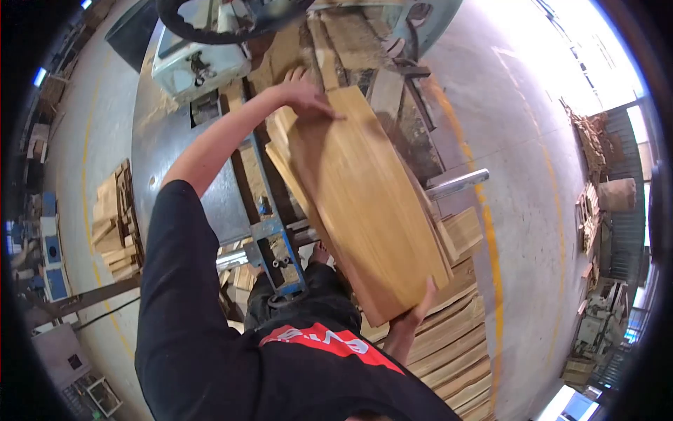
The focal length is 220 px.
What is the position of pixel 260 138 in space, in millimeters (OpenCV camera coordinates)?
(-205, -210, 542)

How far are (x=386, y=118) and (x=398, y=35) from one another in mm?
1318

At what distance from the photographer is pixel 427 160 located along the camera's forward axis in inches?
22.56

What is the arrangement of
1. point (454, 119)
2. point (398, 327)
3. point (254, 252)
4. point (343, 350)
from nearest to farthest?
point (343, 350) < point (398, 327) < point (254, 252) < point (454, 119)

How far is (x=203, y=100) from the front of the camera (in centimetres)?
52.1

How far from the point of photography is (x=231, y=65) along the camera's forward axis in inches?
17.17

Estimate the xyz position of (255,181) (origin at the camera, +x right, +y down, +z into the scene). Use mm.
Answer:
(-206, -87, 525)

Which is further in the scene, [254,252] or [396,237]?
[254,252]

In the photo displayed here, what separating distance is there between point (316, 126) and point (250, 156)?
203 millimetres

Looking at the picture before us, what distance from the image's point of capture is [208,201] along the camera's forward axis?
20.79 inches

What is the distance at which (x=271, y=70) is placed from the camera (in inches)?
21.10

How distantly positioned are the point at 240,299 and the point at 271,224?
43.64 inches

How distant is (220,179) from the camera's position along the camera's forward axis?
21.19 inches

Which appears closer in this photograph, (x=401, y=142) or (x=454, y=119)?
(x=401, y=142)

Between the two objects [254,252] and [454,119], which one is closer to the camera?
[254,252]

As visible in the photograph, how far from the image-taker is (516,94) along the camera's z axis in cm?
156.2

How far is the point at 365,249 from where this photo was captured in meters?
0.405

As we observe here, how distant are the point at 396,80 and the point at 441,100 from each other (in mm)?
1340

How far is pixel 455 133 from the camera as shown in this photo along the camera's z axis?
1.510 metres

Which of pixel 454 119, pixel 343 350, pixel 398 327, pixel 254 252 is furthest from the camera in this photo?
pixel 454 119

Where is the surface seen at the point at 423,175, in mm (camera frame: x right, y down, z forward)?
(254, -114, 576)

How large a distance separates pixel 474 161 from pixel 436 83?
0.771 metres

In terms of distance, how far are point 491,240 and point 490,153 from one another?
2.549 ft
